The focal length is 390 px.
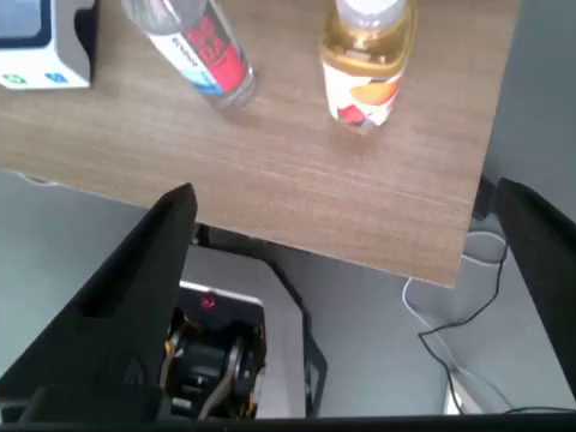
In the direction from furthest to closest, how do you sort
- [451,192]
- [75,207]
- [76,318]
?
[75,207], [451,192], [76,318]

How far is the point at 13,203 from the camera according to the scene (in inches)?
46.28

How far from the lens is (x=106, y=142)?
0.414m

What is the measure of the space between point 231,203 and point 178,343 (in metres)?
0.679

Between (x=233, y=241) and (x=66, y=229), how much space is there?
486 millimetres

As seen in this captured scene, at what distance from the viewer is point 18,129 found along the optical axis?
1.404 ft

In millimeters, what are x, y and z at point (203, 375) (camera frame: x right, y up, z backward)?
(-194, -369, -922)

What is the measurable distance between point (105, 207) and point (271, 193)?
0.909 meters

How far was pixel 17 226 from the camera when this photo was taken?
1.166 m

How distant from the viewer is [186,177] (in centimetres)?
39.8

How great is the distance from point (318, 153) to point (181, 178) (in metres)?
0.139

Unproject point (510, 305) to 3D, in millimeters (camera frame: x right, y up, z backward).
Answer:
(581, -233, -983)

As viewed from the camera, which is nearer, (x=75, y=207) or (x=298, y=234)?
(x=298, y=234)

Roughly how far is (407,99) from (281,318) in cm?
67.6

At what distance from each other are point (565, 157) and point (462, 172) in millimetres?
854

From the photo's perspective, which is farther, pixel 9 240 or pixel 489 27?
pixel 9 240

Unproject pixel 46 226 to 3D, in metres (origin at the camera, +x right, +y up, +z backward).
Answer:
(-0.686, -0.029, -1.154)

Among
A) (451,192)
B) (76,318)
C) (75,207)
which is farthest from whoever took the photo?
(75,207)

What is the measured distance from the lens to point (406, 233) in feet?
1.179

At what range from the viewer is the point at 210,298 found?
3.077 ft

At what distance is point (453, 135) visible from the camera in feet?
1.185

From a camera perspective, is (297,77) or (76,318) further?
(297,77)

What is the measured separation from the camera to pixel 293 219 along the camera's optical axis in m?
0.378
